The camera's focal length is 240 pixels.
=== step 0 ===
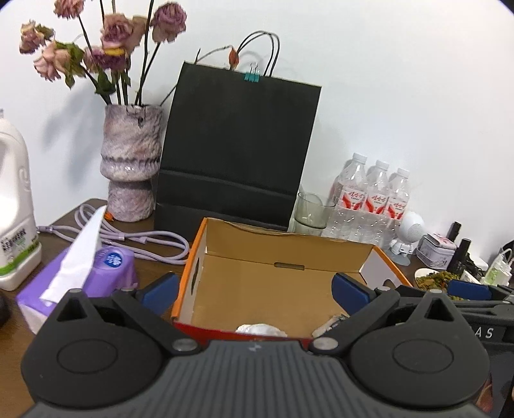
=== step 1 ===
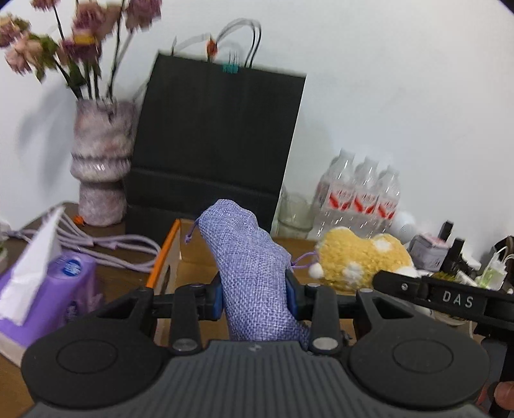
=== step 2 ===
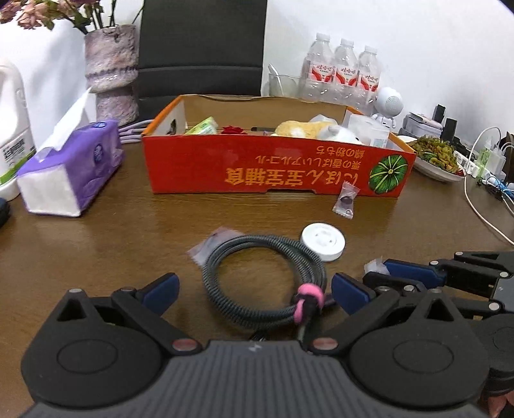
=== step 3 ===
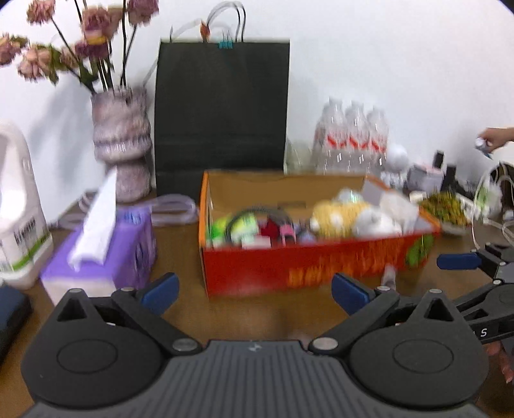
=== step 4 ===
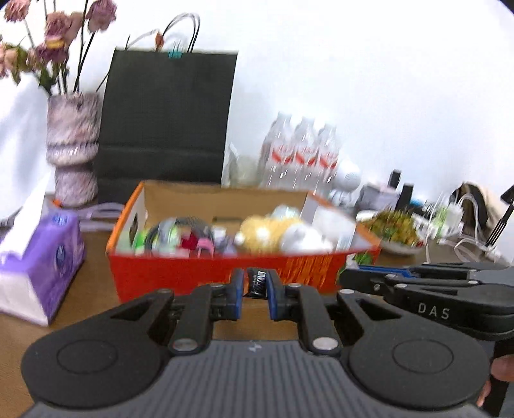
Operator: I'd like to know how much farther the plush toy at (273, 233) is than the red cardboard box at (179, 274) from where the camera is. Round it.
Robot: My estimate is 12 centimeters.
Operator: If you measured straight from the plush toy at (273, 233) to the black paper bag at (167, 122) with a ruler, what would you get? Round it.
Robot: Close to 28 centimeters.
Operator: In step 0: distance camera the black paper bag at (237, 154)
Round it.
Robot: Close to 41 centimeters.
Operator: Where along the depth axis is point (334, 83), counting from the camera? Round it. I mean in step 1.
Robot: 43 centimeters or so.
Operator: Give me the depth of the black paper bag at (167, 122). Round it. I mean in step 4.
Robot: The black paper bag at (167, 122) sits about 40 centimeters away.
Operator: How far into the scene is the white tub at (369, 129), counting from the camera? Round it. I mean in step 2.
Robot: Approximately 28 centimeters.
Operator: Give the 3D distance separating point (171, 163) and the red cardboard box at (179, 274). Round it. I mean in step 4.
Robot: That's roughly 28 centimeters.
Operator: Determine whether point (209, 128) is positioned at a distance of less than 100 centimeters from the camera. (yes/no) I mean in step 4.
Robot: Yes.
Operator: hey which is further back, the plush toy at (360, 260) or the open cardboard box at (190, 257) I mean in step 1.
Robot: My answer is the open cardboard box.
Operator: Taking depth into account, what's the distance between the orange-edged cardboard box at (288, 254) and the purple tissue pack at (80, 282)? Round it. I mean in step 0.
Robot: Approximately 34 centimeters.
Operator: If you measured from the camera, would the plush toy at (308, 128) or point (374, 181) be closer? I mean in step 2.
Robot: Point (374, 181) sits closer.
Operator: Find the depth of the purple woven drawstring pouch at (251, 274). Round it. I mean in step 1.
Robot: I'd estimate 12 centimeters.
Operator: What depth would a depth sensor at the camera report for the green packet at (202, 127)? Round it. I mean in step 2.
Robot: It's roughly 31 centimeters from the lens.
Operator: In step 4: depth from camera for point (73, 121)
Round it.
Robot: Estimated at 34 centimeters.
